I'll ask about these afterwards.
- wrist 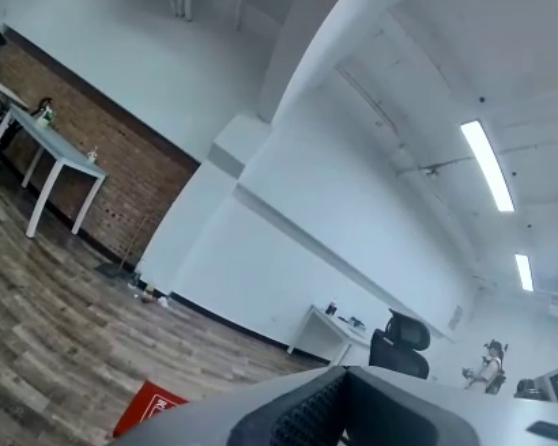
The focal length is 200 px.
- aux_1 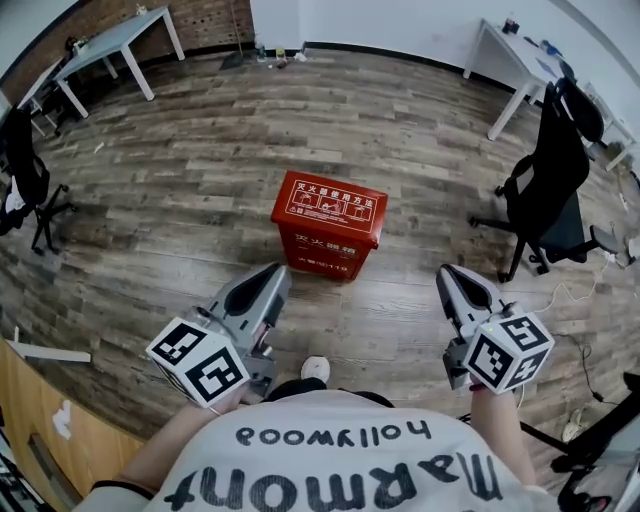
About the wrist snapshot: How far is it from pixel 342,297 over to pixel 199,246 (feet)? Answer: ~6.4 feet.
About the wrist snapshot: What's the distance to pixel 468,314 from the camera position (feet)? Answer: ~10.5 feet.
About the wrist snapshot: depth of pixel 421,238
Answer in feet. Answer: ~9.4 feet.
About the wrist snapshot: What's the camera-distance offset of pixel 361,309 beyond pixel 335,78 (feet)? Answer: ~1.3 feet.
